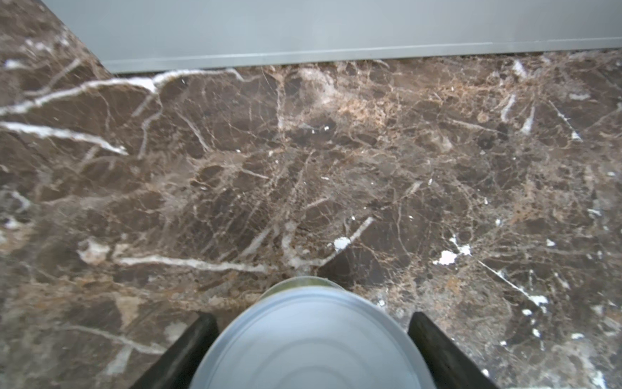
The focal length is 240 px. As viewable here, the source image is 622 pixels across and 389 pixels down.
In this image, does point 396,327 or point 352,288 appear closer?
point 396,327

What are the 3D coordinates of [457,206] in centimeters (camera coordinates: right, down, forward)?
(9.2, 0.7, 14.9)

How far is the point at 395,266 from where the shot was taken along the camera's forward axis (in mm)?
139

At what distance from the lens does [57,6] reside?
11.5 cm

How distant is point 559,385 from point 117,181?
0.887 ft

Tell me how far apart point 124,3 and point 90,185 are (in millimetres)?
94

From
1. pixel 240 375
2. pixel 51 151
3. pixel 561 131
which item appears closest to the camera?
pixel 240 375

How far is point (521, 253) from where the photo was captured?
0.145 m

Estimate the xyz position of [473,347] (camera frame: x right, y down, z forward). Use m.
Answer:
(0.089, 0.078, 0.131)

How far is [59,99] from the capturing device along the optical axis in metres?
0.151

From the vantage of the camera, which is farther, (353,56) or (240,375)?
(353,56)

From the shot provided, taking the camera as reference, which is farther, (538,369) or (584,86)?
(584,86)

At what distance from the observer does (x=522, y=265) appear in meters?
0.143

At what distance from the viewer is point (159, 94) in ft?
0.511

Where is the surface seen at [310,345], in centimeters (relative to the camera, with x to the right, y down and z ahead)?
(0.0, 4.1, 7.0)

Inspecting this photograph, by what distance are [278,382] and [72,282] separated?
13.4 centimetres

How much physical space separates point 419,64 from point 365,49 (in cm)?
4.4

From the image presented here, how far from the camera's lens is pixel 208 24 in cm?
13.2

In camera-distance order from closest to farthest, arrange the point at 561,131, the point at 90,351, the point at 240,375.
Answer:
the point at 240,375 < the point at 90,351 < the point at 561,131

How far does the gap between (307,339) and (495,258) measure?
133 millimetres

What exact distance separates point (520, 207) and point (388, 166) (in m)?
0.087

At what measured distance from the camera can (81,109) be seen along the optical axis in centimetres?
15.0

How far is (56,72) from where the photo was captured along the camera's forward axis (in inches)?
6.12
